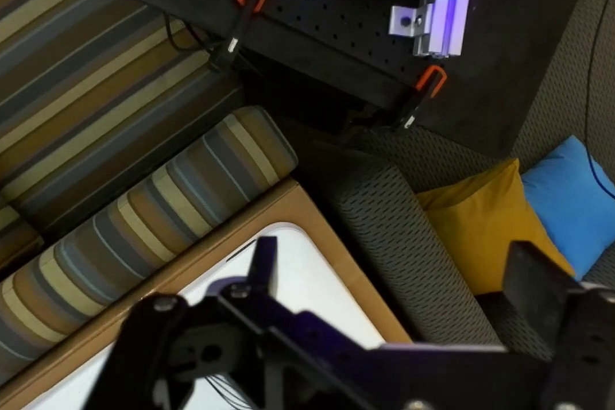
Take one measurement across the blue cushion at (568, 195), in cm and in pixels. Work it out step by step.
Actual size ≈ 23.2 cm
Opposite edges: (542, 160), (606, 247)
Size in the image = √((606 − 542)² + (247 − 160)²) = 108 px
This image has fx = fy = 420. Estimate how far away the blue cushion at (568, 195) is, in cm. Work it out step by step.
Distance from the camera = focal length × actual size / size in the image = 420 × 23.2 / 108 = 90.2 cm
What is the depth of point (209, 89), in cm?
80.2
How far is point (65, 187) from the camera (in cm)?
78.0
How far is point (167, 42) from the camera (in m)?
0.763
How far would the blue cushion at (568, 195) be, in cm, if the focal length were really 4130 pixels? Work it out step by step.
Distance from the camera = focal length × actual size / size in the image = 4130 × 23.2 / 108 = 887.2 cm
